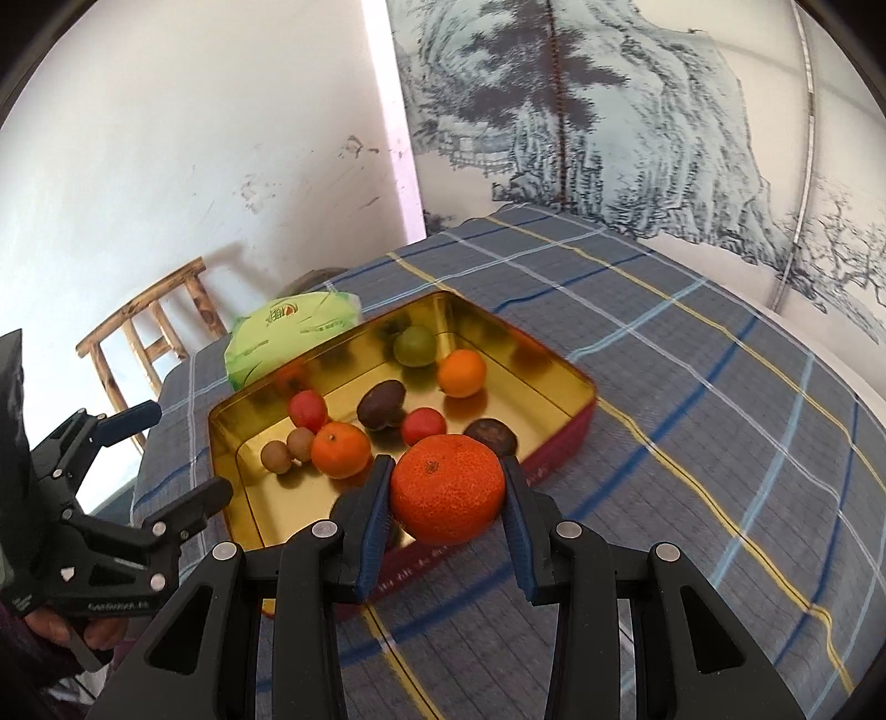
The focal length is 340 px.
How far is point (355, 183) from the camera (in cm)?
89.2
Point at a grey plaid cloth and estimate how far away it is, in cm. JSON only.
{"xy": [721, 436], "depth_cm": 20.8}
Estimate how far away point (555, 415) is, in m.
0.248
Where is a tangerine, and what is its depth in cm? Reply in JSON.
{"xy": [447, 483], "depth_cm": 9.7}
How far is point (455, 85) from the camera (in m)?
0.605
